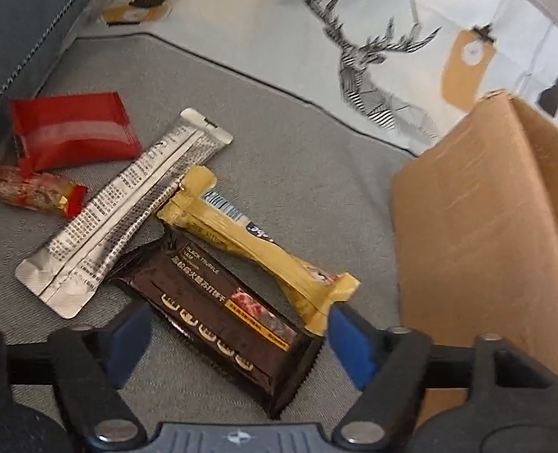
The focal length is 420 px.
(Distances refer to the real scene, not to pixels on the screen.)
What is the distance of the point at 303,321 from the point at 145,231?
4.03 inches

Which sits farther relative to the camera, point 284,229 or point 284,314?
point 284,229

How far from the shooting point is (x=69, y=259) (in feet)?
0.628

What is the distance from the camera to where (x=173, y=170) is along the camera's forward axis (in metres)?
0.242

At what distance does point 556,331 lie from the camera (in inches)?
6.42

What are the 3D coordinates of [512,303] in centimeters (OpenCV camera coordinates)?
(12.4, 4.1, 19.6)

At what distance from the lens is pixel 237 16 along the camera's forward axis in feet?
1.158

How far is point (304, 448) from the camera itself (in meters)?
0.057

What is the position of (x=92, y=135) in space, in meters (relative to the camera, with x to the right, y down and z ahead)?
(-0.108, -0.053, 0.223)

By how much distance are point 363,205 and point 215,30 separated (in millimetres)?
193

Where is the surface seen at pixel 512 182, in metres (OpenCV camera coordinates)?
(0.138, -0.024, 0.218)

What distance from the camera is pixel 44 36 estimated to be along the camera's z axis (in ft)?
0.734

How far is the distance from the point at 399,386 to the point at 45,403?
160mm

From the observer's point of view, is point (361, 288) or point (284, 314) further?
point (361, 288)

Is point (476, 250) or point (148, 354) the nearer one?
point (148, 354)

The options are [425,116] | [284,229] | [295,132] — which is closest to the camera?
[284,229]

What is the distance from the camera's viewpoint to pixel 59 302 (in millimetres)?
182

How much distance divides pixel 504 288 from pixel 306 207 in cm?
14.3

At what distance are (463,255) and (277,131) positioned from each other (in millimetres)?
160

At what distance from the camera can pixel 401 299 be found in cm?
28.7

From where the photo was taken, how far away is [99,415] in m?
0.062

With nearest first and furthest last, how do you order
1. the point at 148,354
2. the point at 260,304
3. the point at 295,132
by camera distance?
1. the point at 148,354
2. the point at 260,304
3. the point at 295,132

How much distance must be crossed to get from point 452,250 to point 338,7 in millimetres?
314
